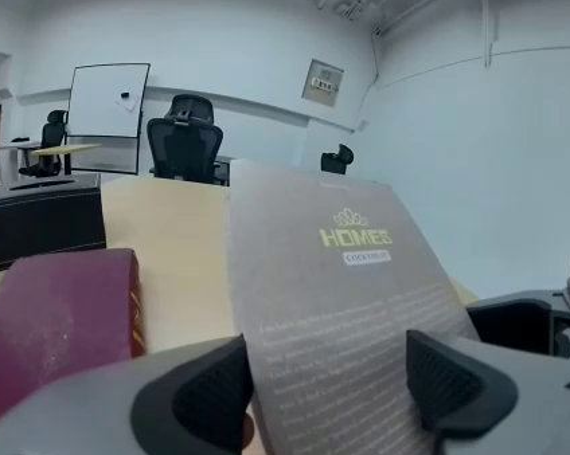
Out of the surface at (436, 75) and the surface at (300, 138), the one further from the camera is the surface at (300, 138).
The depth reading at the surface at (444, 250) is 4ft.
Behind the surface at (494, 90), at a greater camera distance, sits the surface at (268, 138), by 6ft.
